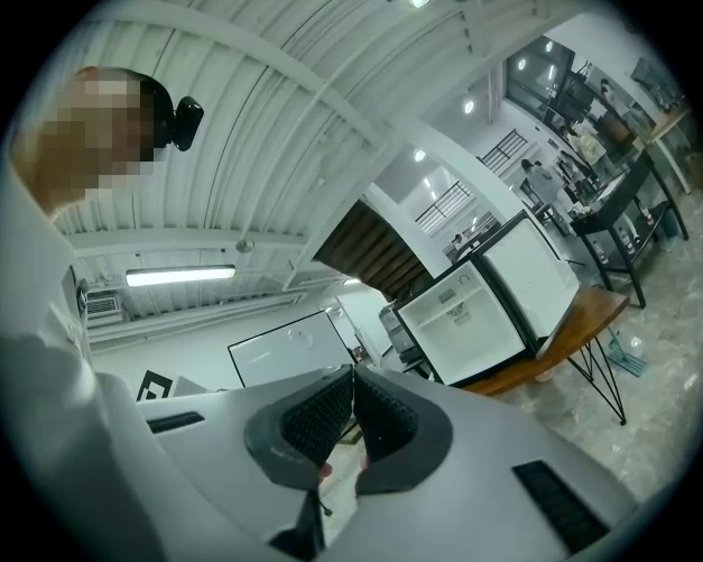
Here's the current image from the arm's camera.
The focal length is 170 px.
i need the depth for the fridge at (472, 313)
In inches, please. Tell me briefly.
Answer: The fridge at (472, 313) appears at a camera distance of 28.4 in.
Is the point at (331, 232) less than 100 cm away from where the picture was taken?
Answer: No
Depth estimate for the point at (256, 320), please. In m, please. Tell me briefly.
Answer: From the viewpoint of this photo, the point at (256, 320) is 3.129 m away.
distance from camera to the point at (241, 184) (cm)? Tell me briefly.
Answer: Measured from the camera, the point at (241, 184) is 133.0 cm away.
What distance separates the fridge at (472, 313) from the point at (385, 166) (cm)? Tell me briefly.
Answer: distance from the fridge at (472, 313) to the point at (385, 166) is roughly 189.7 cm
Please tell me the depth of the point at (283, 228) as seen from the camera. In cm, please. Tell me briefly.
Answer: Looking through the camera, the point at (283, 228) is about 214.5 cm away.
